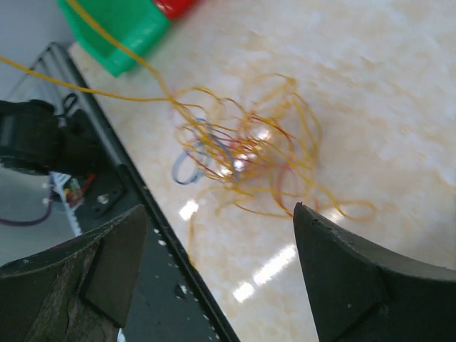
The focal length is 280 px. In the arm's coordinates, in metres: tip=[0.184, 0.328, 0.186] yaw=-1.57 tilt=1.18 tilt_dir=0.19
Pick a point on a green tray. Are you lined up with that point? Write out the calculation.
Green tray: at (143, 21)
Where the gripper would land if lowered vertically: (288, 230)
Error right in the image ≈ -0.184 m
Error up in the image ≈ 0.302 m
Image right, in the arm's axes = (cos(yaw), sin(yaw)) = (cos(-1.57), sin(-1.57)) = (0.001, -1.000)
Image up, in the arm's axes = (-sin(yaw), cos(yaw)) = (1.000, 0.001)
Move = error right × image right + error up × image up = -0.184 × (0.001, -1.000) + 0.302 × (1.000, 0.001) = (0.302, 0.184) m
New position = tip + move = (0.184, 0.328) + (0.302, 0.184) = (0.486, 0.512) m
Length of the move = √(0.302² + 0.184²) = 0.354 m
Lined up (within 0.02 m)? 0.354 ≥ 0.02, so no
